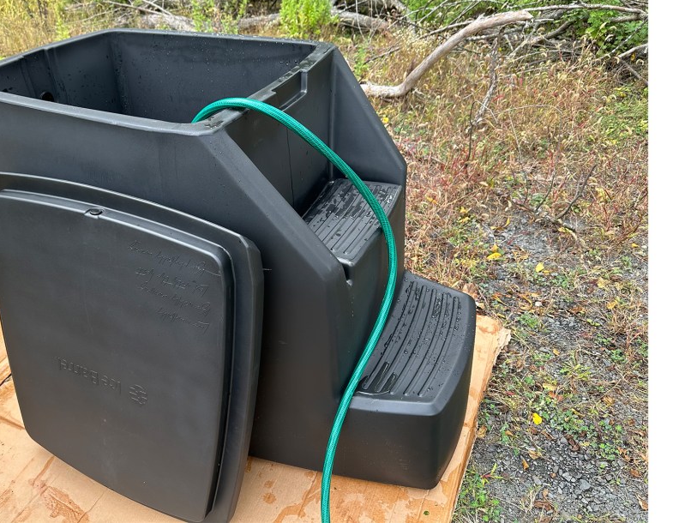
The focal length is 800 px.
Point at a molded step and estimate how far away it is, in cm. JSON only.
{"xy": [411, 389], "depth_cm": 191.0}
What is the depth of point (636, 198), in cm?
321.9
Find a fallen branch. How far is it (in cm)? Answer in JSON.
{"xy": [442, 53], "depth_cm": 400.3}
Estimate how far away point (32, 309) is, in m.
1.903
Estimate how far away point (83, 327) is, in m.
1.838
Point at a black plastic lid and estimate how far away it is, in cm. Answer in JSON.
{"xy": [129, 339], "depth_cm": 178.3}
